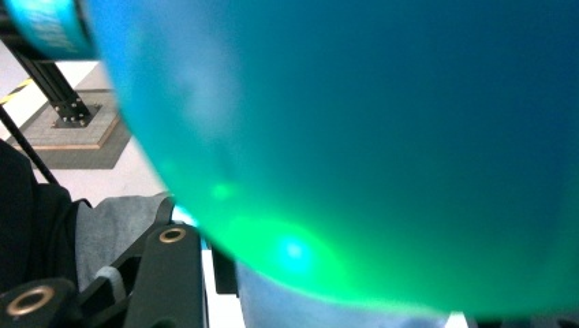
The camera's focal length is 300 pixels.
[request] What's the z-distance of the point at column 37, row 74 from the camera? Give it in m.
[reply] 1.21m
[request] Which object, the point at column 40, row 265 or the point at column 108, row 159, has more distance to the camera?
[reply] the point at column 108, row 159
[request] Guess how far the point at column 59, row 73 is from the lens. Give it in m.
[reply] 1.27m
[request] What's the z-distance of the point at column 56, row 93 from the camera? Give it in m.
[reply] 1.28m
